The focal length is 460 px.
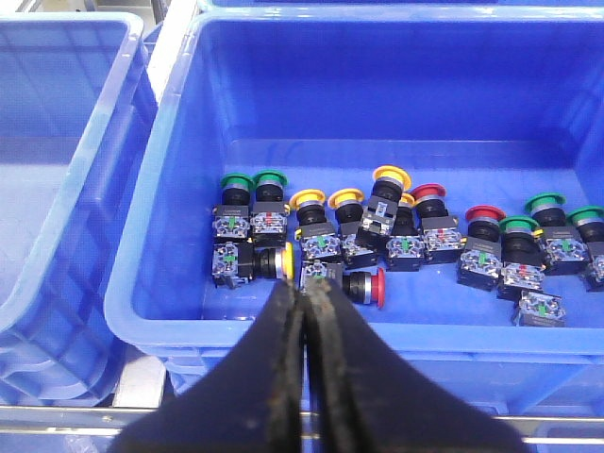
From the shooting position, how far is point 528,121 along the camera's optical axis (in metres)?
0.522

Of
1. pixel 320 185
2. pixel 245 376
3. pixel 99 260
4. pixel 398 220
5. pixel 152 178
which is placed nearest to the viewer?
pixel 245 376

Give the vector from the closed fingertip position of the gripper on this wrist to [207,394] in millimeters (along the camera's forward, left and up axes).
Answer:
(-52, 13, 7)

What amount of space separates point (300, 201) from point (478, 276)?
0.179 m

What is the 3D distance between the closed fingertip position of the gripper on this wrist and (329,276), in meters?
0.298

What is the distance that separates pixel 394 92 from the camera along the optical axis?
0.491 meters

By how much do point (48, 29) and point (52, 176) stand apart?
0.159 meters

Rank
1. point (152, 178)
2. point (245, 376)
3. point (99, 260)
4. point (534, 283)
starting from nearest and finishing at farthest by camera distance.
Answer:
point (245, 376) < point (152, 178) < point (99, 260) < point (534, 283)

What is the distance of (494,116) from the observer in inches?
20.33

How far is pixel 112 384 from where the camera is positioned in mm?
371

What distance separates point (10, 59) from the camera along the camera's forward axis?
1.551 ft

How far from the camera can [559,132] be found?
530mm

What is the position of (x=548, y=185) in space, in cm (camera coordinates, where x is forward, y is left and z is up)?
(50.8, -26.6, 2.4)

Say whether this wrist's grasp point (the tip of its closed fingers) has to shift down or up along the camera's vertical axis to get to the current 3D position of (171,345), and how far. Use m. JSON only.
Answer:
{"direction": "down", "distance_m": 0.041}

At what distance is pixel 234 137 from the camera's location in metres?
0.544

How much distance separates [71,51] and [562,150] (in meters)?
0.534

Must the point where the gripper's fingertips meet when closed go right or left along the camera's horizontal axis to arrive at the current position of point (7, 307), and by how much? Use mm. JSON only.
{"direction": "left", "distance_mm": 166}

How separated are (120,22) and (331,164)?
0.254 metres

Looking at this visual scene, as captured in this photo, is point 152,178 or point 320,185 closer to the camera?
point 152,178

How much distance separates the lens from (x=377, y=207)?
1.384ft

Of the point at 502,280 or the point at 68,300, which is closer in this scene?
the point at 68,300

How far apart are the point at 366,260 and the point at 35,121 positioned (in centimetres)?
40.3

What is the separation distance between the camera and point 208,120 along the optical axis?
450mm

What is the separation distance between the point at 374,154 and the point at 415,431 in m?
0.496

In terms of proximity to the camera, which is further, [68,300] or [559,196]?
[559,196]

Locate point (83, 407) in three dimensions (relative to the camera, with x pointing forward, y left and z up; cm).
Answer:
(35.9, 16.8, -15.3)

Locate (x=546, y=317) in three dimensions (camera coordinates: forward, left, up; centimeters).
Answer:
(38.8, -20.1, -9.1)
